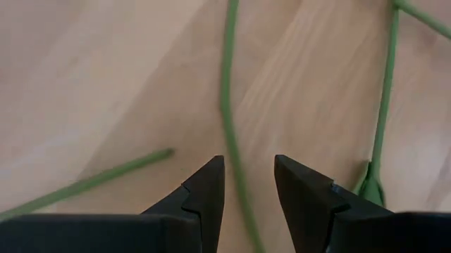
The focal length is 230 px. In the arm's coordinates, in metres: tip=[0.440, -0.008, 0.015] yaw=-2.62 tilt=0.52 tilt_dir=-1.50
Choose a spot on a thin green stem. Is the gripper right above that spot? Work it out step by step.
Thin green stem: at (227, 119)
Spot straight below the gripper: (239, 167)
Offset right in the picture ≈ -0.006 m
Offset up in the picture ≈ 0.025 m
Picture right, in the arm's axes = (cos(yaw), sin(yaw)) = (cos(-2.62), sin(-2.62)) = (-0.867, -0.498)
Picture up, in the arm's axes = (-sin(yaw), cos(yaw)) = (0.498, -0.867)
Move = offset right × picture right + offset up × picture up = -0.006 × (-0.867, -0.498) + 0.025 × (0.498, -0.867) = (0.018, -0.019) m
Target = tip + move = (0.440, -0.008) + (0.018, -0.019) = (0.458, -0.027) m
Length of the move = √(0.018² + (-0.019)²) = 0.026 m
Lined up (within 0.02 m)? 0.026 ≥ 0.02, so no
